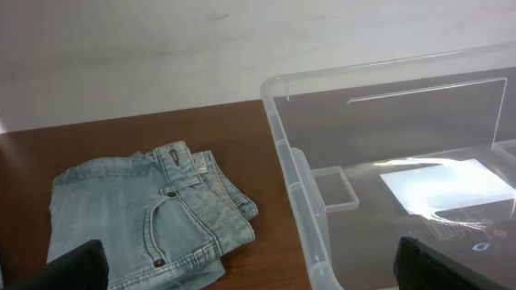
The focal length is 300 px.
- Suppose a robot must pull the blue garment seen at (x=137, y=202), not push it, so it lines up with the image centre. Which side of the blue garment seen at (x=137, y=202) should the gripper hold, left or right?
- Right
- Would the test x < width / 2 evaluate to true for the blue garment seen at (x=137, y=202)?
- Yes
